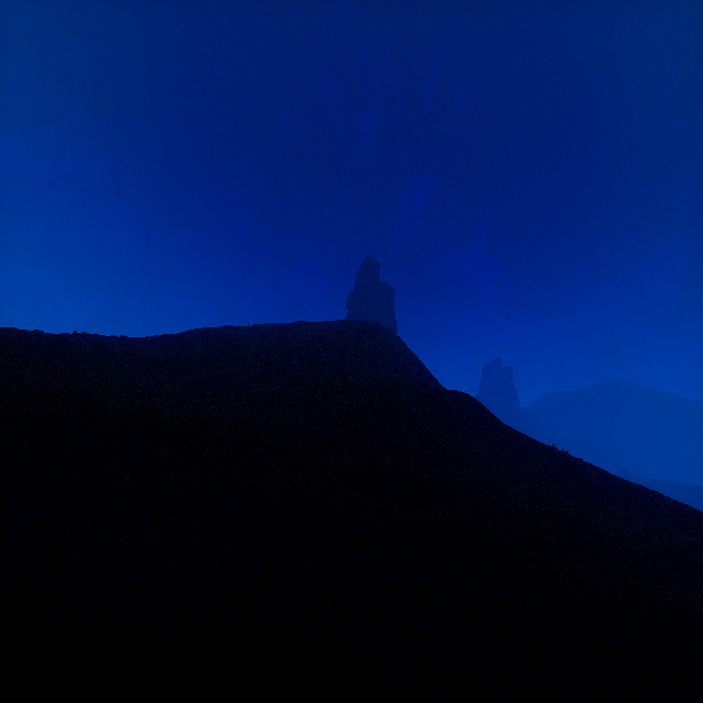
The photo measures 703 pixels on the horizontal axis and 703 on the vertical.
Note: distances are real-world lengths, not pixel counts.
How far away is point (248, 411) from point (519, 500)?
1739 cm

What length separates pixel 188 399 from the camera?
23.1 metres

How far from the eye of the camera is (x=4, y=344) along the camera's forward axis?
20.0 meters

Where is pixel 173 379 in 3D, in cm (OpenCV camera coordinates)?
(-1312, 206, 2583)

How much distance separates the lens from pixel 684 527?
22031mm

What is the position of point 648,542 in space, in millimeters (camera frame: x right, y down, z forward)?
(15506, 9946, 18344)

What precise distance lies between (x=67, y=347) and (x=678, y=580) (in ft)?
118

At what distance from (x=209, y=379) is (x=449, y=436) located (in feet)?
60.2

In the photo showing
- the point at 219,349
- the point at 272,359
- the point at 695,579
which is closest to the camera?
the point at 695,579

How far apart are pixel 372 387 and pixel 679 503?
2358 centimetres

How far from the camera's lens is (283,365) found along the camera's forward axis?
31.2m

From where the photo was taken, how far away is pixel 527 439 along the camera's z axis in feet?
93.7

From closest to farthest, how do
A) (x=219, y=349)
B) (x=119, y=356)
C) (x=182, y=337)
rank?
1. (x=119, y=356)
2. (x=219, y=349)
3. (x=182, y=337)

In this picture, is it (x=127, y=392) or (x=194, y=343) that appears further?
(x=194, y=343)

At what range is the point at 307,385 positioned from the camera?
27.5m

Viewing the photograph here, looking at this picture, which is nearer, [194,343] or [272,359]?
[272,359]

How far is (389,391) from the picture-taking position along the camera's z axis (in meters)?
25.8

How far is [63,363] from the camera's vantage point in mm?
20953

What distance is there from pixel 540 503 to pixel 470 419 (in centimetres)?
861

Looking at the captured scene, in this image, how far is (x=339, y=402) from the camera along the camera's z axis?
23469 millimetres

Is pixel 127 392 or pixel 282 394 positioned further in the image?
pixel 282 394

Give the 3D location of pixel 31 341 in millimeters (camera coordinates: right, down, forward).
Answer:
(-19557, -637, 21469)

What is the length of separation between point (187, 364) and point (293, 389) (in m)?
9.62
